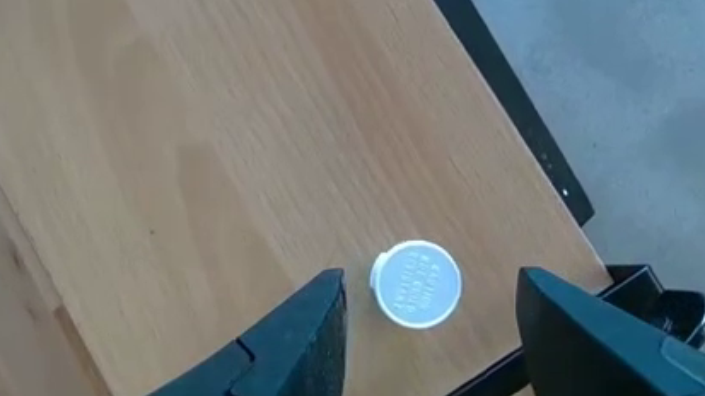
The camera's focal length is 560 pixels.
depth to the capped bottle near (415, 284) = 0.16 m
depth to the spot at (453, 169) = 0.23 m
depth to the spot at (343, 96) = 0.24 m
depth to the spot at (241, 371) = 0.07 m
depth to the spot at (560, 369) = 0.08 m
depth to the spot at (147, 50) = 0.24 m
